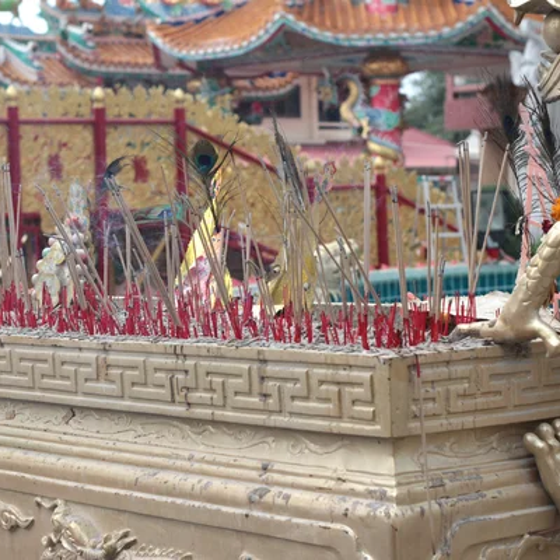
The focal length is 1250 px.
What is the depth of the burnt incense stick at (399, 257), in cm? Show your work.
Endpoints: (393, 186), (406, 326)
Actual size ≈ 29.0 cm
Size in the image = √((406 − 393)² + (326 − 186)²) = 141 px
Depth = focal length × actual size / size in the image = 1250 × 29.0 / 141 = 257.1 cm
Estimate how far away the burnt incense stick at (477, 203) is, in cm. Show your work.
Endpoints: (484, 133), (473, 294)
Actual size ≈ 35.7 cm
Size in the image = √((484 − 473)² + (294 − 133)²) = 161 px
Depth = focal length × actual size / size in the image = 1250 × 35.7 / 161 = 277.2 cm
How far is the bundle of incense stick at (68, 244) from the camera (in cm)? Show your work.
Endpoints: (77, 182), (38, 305)
Actual size ≈ 33.0 cm
Size in the image = √((77 − 38)² + (305 − 182)²) = 129 px
Depth = focal length × actual size / size in the image = 1250 × 33.0 / 129 = 319.8 cm
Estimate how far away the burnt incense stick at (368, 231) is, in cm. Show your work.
Endpoints: (368, 162), (366, 298)
Actual size ≈ 29.8 cm
Size in the image = √((368 − 366)² + (298 − 162)²) = 136 px
Depth = focal length × actual size / size in the image = 1250 × 29.8 / 136 = 273.9 cm
